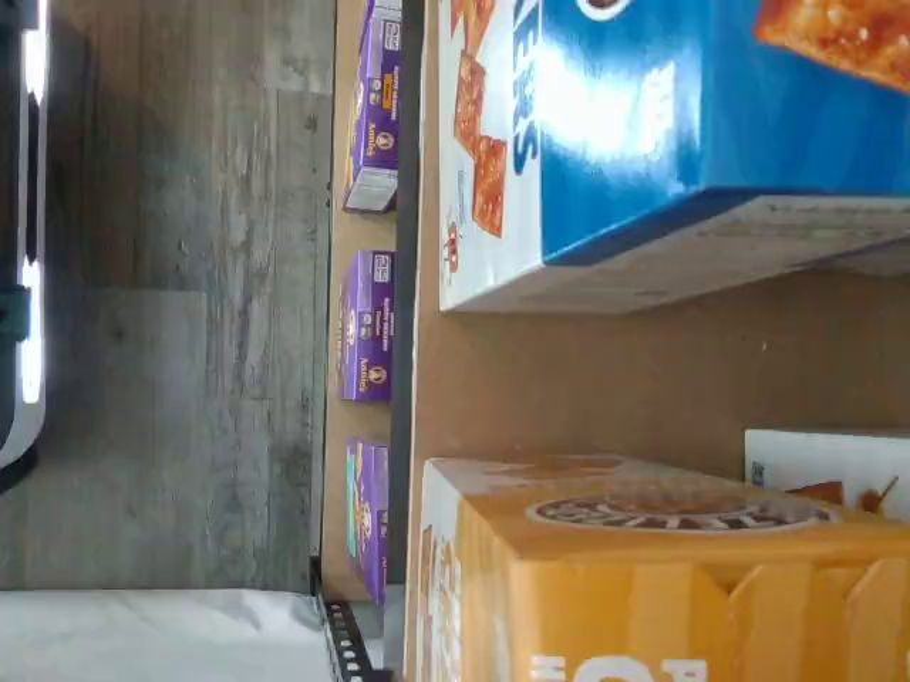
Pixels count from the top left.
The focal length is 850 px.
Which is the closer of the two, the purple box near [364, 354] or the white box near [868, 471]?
That would be the white box.
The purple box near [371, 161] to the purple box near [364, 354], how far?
About 7.0 inches, straight-line.
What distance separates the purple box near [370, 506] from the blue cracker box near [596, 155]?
About 25.6 inches.
